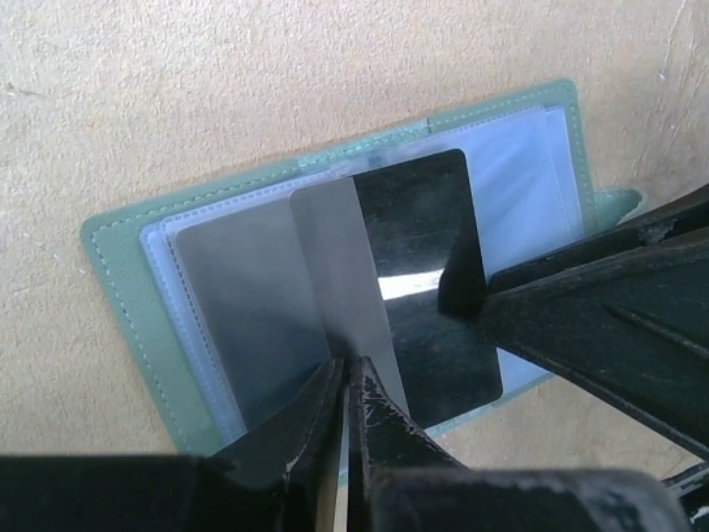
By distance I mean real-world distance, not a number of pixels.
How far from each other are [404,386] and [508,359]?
44 mm

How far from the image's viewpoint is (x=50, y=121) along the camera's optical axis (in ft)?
0.413

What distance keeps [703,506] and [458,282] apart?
0.188m

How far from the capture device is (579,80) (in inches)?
6.97

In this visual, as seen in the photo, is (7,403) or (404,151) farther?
(404,151)

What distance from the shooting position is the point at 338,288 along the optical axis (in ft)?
0.490

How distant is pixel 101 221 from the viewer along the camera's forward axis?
0.132m

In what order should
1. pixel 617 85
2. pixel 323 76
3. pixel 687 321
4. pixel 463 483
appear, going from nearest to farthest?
1. pixel 463 483
2. pixel 687 321
3. pixel 323 76
4. pixel 617 85

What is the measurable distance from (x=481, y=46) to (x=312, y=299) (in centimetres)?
9.7

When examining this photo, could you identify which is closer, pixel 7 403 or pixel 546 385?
pixel 7 403

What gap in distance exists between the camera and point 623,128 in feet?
0.613

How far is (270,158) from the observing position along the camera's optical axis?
0.475ft

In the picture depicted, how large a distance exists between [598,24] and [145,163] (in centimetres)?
15.8

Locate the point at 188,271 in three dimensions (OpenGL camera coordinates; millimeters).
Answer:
(-45, -2, -140)

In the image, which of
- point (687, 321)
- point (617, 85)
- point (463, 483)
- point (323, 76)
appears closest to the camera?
point (463, 483)

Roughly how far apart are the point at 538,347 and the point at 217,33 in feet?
0.400

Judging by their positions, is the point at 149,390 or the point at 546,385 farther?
the point at 546,385

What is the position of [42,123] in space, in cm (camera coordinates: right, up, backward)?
(-7.5, 3.4, -12.5)

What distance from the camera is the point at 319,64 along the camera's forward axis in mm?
146

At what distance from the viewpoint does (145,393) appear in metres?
0.142

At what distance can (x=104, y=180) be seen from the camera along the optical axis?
13.2 centimetres

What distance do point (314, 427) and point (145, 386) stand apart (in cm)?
7.2

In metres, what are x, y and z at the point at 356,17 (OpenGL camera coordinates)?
(0.001, 0.071, -0.148)
